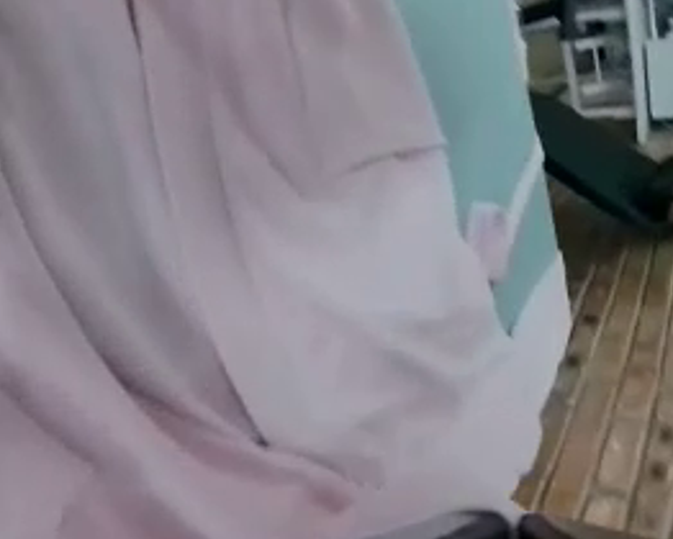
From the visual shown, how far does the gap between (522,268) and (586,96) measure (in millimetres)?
1200

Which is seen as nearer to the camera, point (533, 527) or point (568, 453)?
point (533, 527)

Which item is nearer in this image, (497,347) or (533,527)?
(533,527)

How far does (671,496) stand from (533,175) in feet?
1.541

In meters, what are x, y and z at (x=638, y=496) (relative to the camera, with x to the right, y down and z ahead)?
(0.352, 0.291, 0.327)

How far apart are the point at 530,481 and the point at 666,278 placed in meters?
0.509

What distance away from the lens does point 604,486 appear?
36.5 centimetres

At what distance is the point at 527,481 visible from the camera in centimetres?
43.4

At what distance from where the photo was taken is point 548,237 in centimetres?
50.8

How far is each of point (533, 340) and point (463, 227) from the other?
0.787ft

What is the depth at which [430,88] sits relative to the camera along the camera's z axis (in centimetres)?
32.1

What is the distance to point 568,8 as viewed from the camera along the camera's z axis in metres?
0.823

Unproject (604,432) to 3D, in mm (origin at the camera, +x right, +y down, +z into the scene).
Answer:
(362, 234, 422)

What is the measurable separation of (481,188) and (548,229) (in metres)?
0.198

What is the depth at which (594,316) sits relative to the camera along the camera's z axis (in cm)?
59.6

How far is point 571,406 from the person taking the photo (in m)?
0.484

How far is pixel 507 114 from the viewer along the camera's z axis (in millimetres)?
409

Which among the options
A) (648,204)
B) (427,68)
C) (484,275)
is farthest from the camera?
(648,204)

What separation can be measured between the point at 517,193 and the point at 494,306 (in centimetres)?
14.5

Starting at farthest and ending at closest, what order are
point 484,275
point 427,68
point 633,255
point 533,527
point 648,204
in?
point 633,255 → point 648,204 → point 484,275 → point 427,68 → point 533,527

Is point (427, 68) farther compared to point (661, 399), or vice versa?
point (661, 399)

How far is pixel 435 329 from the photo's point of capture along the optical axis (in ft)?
0.993

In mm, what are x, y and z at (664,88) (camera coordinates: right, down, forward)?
(1099, -737, 1021)
